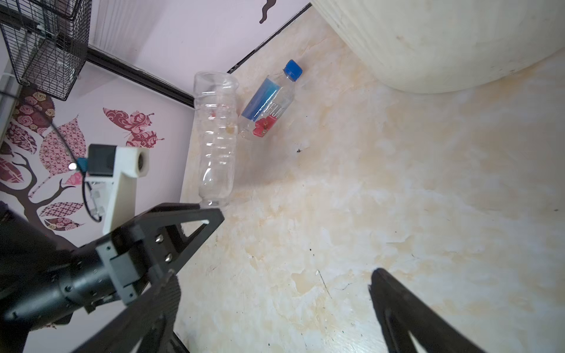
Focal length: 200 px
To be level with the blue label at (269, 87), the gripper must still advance 0.35 m.
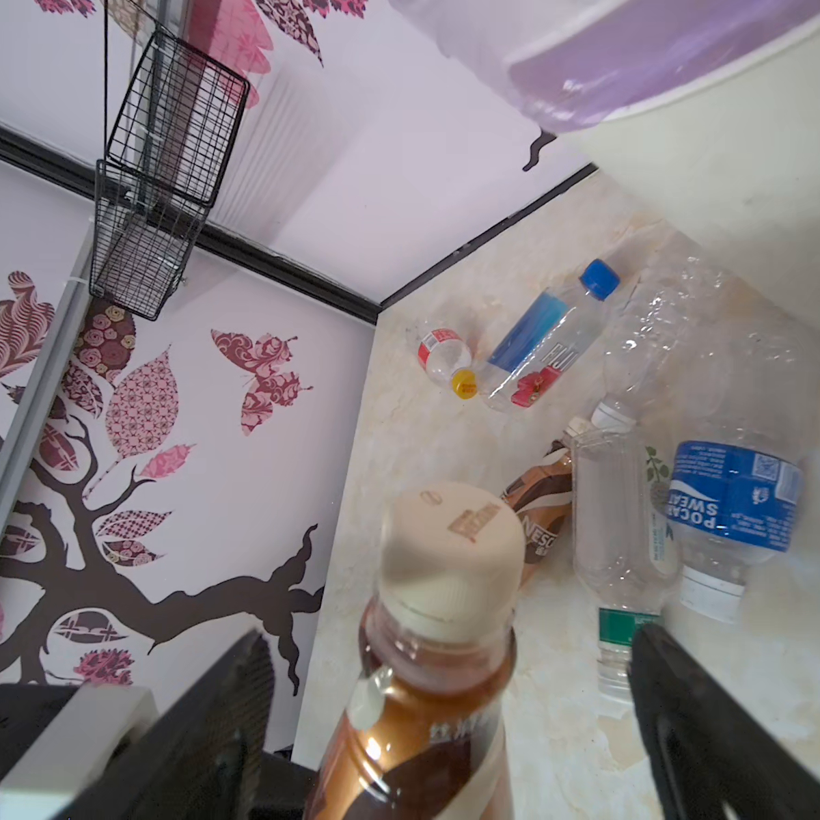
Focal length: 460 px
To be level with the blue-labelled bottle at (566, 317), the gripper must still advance 0.35 m.
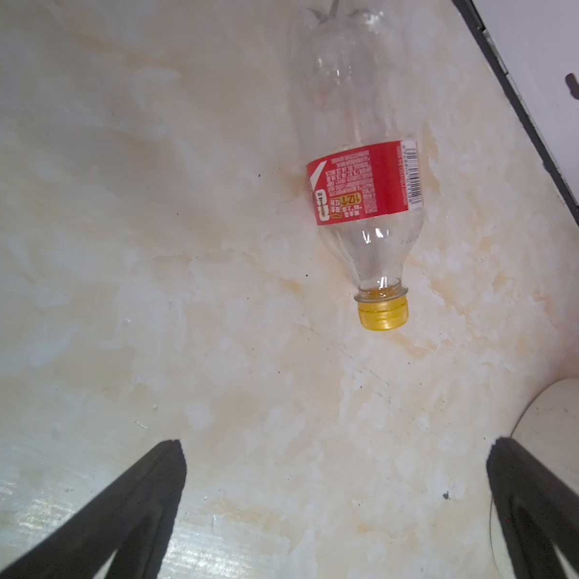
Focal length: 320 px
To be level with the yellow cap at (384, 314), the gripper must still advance 0.09 m.
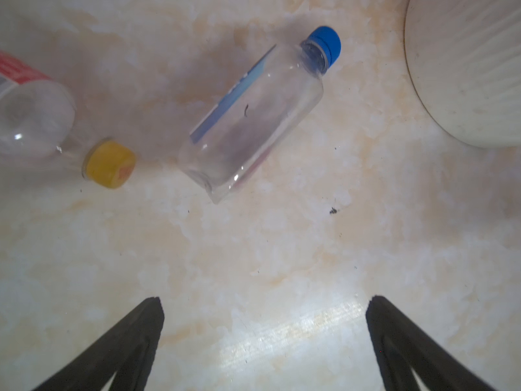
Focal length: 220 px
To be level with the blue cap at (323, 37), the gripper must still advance 0.15 m.
